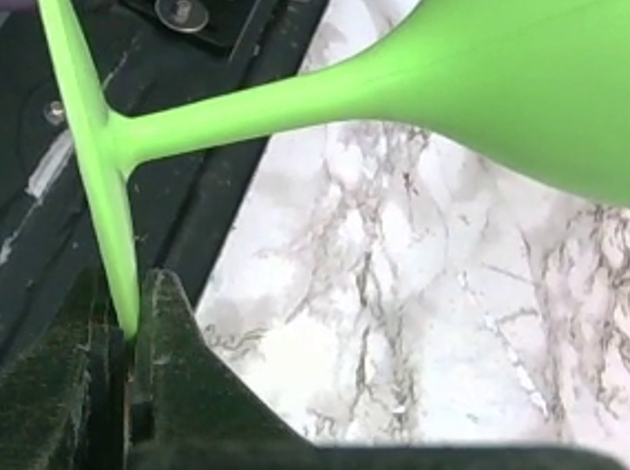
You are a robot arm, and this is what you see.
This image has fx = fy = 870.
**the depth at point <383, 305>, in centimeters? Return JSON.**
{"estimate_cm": 42.2}

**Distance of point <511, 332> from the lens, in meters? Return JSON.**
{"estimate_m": 0.443}

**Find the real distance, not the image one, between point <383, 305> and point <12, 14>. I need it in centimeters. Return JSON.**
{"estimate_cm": 23.9}

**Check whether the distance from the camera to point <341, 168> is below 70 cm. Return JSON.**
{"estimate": true}

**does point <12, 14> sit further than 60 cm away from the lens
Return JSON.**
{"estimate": false}

